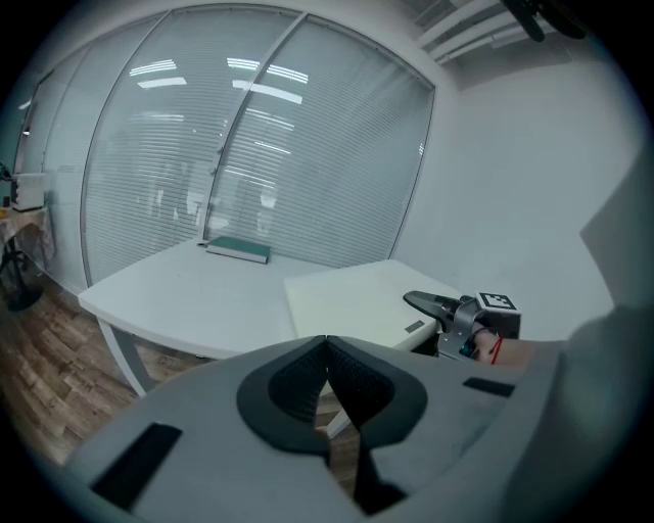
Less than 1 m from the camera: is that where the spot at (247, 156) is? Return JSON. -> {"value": true}
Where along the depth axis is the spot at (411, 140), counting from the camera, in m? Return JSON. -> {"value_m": 0.79}
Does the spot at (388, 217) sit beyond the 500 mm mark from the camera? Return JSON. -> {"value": true}
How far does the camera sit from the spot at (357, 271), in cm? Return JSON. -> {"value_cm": 33}
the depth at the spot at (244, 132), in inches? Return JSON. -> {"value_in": 22}
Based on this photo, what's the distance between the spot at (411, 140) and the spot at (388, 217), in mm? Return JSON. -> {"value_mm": 565}
